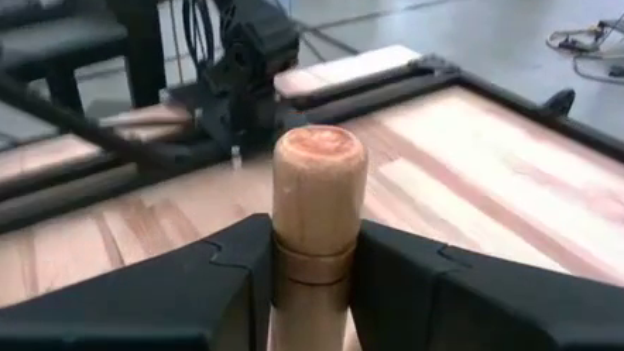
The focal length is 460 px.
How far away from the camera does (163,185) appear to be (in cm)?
51.5

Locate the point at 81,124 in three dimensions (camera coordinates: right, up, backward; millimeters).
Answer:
(-227, 50, -426)

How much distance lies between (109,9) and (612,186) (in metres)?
0.758

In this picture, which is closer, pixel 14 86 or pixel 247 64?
pixel 14 86

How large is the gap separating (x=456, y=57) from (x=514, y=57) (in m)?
0.399

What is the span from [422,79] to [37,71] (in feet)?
1.987

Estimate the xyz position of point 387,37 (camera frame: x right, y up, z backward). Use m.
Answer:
(0.544, 1.015, -3.369)

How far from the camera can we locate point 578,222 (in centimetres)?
51.0

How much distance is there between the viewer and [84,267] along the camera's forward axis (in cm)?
41.1

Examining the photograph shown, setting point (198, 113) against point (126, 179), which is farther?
point (198, 113)

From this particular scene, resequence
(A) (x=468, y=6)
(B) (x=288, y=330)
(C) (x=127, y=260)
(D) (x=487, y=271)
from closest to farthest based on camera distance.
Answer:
(D) (x=487, y=271)
(B) (x=288, y=330)
(C) (x=127, y=260)
(A) (x=468, y=6)

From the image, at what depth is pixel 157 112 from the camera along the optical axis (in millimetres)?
637

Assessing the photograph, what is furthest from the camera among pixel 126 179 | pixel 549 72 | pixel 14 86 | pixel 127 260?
pixel 549 72

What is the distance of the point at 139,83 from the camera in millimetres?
814

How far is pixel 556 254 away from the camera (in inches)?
18.48

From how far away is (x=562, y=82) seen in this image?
2.928 metres

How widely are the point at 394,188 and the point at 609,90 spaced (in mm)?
2896

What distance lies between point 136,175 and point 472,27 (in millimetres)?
3632

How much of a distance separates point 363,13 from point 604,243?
3597mm

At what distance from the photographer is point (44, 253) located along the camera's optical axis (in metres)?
0.420

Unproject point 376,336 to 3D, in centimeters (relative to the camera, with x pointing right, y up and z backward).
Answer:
(1.2, -3.0, -8.8)

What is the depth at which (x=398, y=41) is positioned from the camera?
332.7 cm

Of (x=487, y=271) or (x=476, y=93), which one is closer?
(x=487, y=271)
